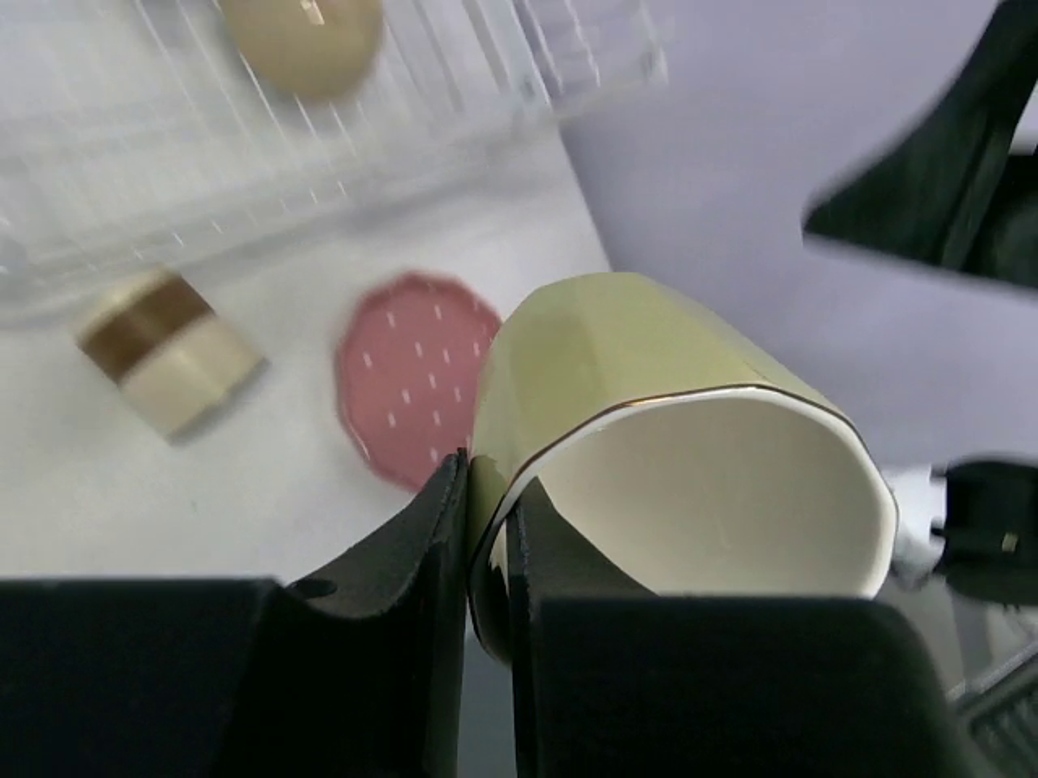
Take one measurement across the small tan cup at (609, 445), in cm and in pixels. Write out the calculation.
Real size ≈ 7.3 cm
Edge pixels: (472, 457), (852, 425)
Apparent size = √((852 - 472)² + (457 - 425)²) = 381 px
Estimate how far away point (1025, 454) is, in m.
0.641
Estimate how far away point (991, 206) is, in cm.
21.9
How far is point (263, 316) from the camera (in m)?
0.464
